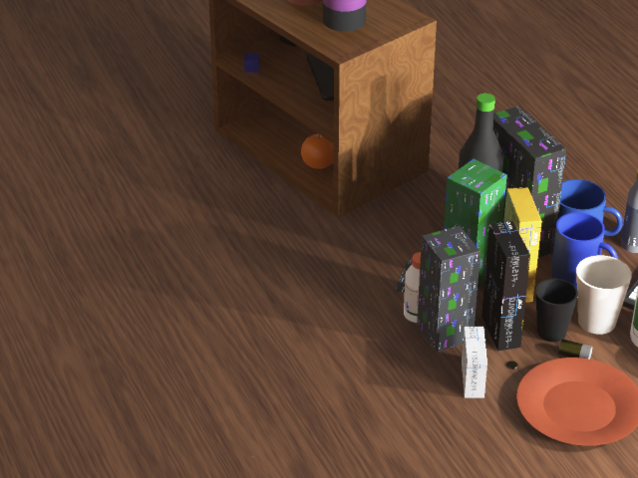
viewer distance to the cup at column 601, row 292: 2.60 m.
deeper of the box at column 505, row 285 and the point at column 216, row 88: The point at column 216, row 88.
camera-to-battery at column 574, row 350 distance: 2.61 m.
depth of the point at column 569, row 188: 2.87 m.
the point at column 608, row 394 depth from viewpoint: 2.55 m.
